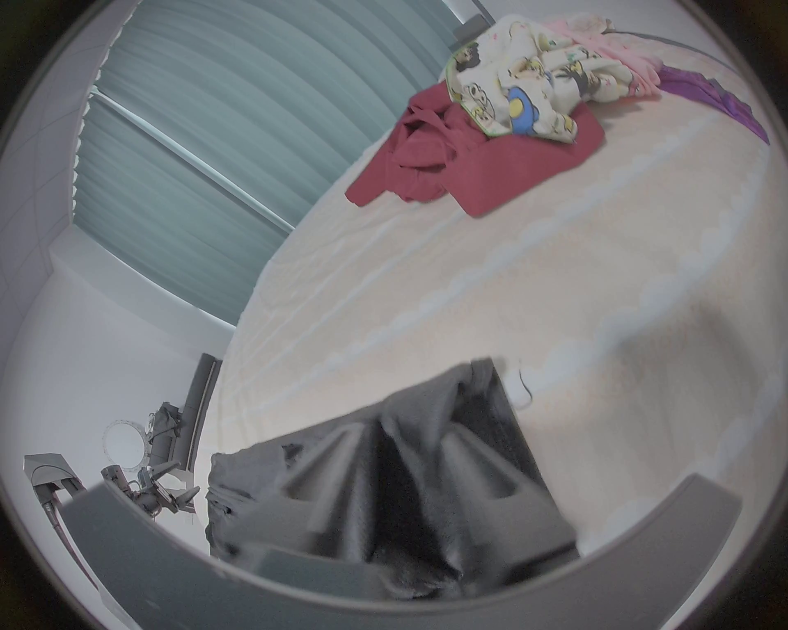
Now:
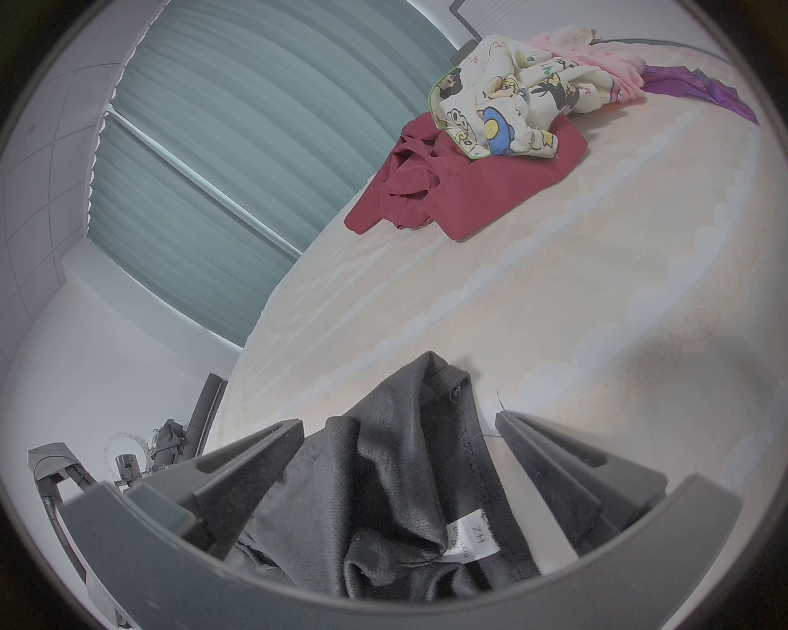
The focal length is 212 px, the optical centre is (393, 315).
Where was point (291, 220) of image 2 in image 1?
[282, 194]
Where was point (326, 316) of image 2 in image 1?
[330, 291]
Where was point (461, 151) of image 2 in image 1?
[476, 126]
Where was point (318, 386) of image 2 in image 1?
[328, 362]
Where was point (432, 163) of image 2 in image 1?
[450, 135]
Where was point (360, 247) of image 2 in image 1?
[363, 221]
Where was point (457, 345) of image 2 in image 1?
[480, 321]
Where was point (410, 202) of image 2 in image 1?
[421, 174]
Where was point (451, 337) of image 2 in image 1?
[474, 313]
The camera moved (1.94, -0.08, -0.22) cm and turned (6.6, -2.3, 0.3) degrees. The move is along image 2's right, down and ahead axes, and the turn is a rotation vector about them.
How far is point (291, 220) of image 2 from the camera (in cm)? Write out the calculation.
Match in image 1: (282, 194)
Lens distortion: too large to triangulate
Estimated depth ≈ 139.9 cm
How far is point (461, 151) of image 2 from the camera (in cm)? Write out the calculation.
Match in image 1: (476, 126)
Lens distortion: too large to triangulate
Estimated depth ≈ 18.6 cm
